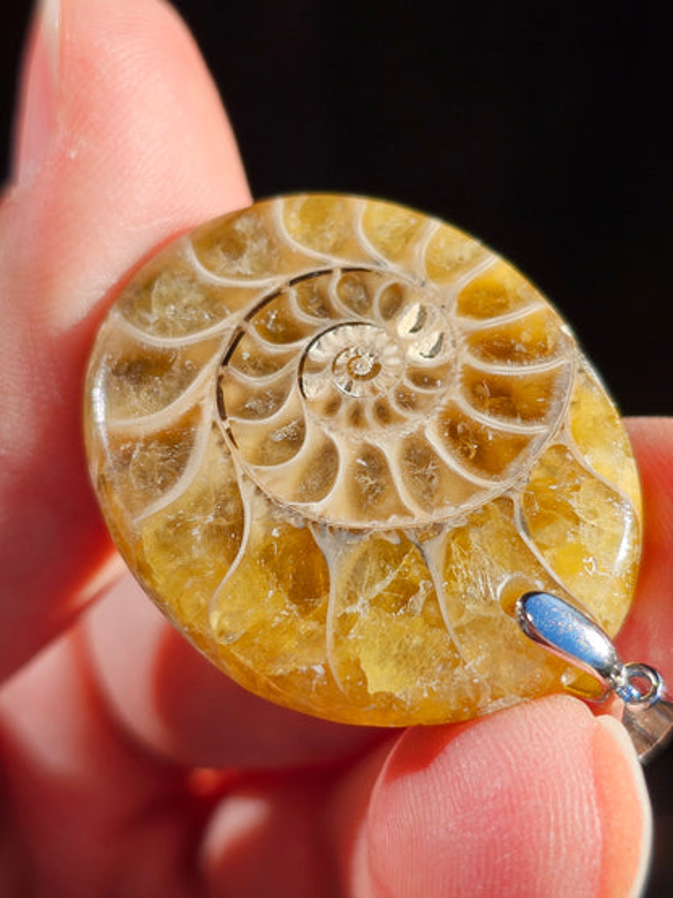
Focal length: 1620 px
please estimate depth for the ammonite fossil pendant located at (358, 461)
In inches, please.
4.2 inches
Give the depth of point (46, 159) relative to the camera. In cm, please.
11.7 centimeters
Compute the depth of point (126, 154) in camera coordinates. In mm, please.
117 millimeters
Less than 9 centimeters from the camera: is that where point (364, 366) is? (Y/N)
N
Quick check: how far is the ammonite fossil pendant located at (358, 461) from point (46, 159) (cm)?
3.3 centimeters
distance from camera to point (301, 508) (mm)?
105 millimeters
